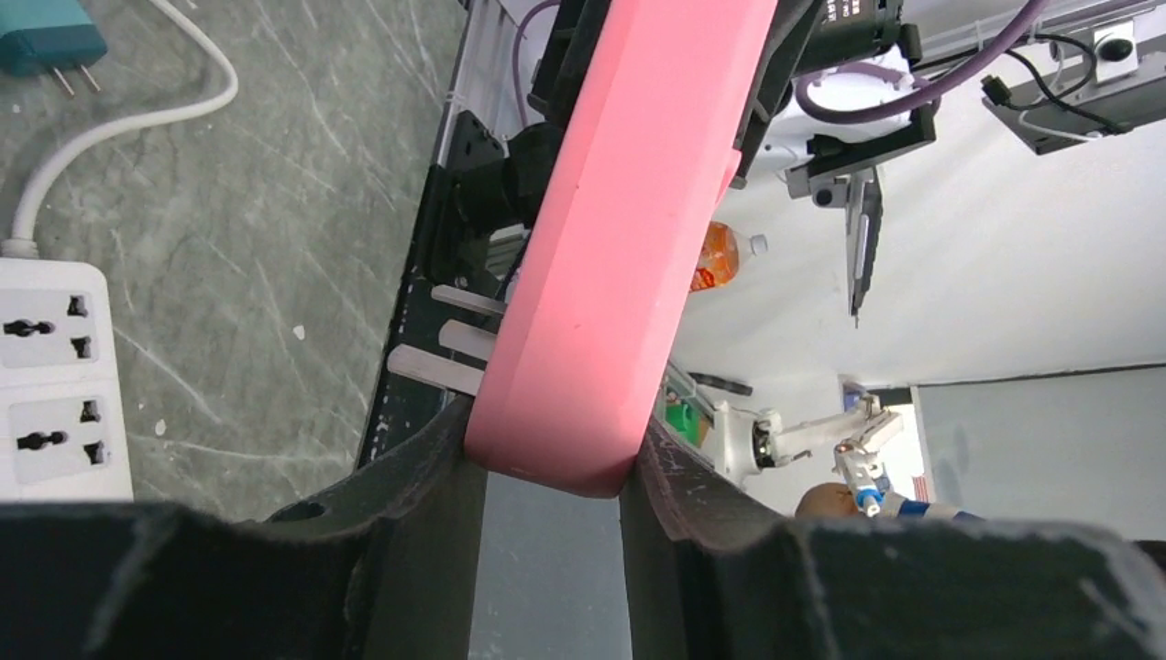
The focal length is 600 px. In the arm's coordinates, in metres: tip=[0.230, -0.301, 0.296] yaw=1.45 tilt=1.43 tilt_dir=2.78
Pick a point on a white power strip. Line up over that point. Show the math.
White power strip: pixel (62, 422)
Where the gripper would land: (95, 477)
Gap right in the picture: about -0.020 m
Gap up in the picture: about 0.021 m
Picture right, in the arm's axes = (cos(yaw), sin(yaw)) = (cos(1.45), sin(1.45)) = (0.121, 0.993)
Picture up, in the arm's axes = (-sin(yaw), cos(yaw)) = (-0.993, 0.121)
Move = gap right * picture right + gap up * picture up = -0.020 * (0.121, 0.993) + 0.021 * (-0.993, 0.121) = (-0.023, -0.017) m
New position = tip + move = (0.230, -0.301) + (-0.023, -0.017) = (0.207, -0.318) m
Distance to move = sqrt((-0.023)^2 + (-0.017)^2) = 0.029 m
Lined up to begin with (within 0.02 m)? 0.029 >= 0.02, so no
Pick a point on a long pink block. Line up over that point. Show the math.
Long pink block: pixel (645, 165)
Where the gripper would land: (95, 477)
Gap right in the picture: about -0.037 m, after correcting for the viewing angle (in raw pixels, the point is right of the landing spot)
Gap up in the picture: about 0.031 m
Picture right, in the arm's axes = (cos(yaw), sin(yaw)) = (cos(1.45), sin(1.45)) = (0.121, 0.993)
Picture up, in the arm's axes = (-sin(yaw), cos(yaw)) = (-0.993, 0.121)
Move = gap right * picture right + gap up * picture up = -0.037 * (0.121, 0.993) + 0.031 * (-0.993, 0.121) = (-0.035, -0.033) m
New position = tip + move = (0.230, -0.301) + (-0.035, -0.033) = (0.195, -0.334) m
Distance to move = sqrt((-0.035)^2 + (-0.033)^2) = 0.048 m
Lined up to begin with (within 0.02 m)? 0.048 >= 0.02, so no
